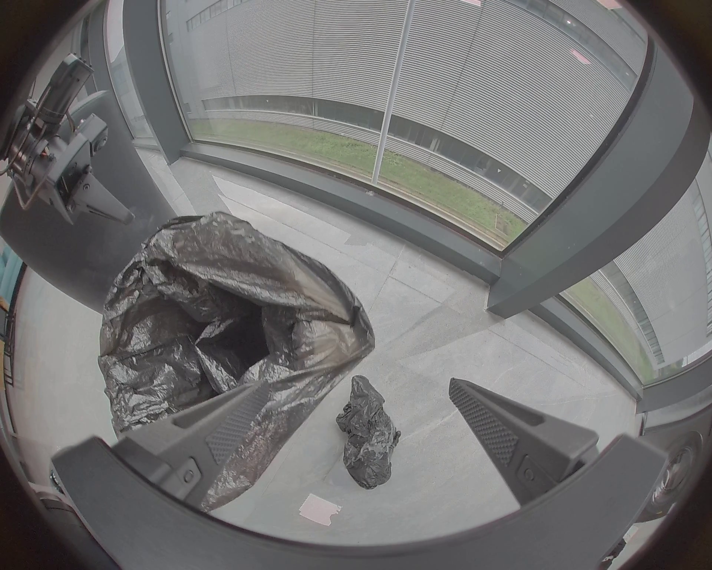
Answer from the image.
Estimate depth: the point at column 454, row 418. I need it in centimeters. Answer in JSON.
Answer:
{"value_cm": 30.2}
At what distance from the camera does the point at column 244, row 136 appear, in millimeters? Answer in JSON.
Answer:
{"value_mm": 535}
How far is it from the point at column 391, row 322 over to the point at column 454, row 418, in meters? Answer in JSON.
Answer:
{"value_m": 0.231}
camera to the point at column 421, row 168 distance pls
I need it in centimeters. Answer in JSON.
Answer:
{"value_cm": 39.9}
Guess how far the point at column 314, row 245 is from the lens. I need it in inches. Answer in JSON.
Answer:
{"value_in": 17.5}
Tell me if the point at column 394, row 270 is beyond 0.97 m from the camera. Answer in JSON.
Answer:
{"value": false}
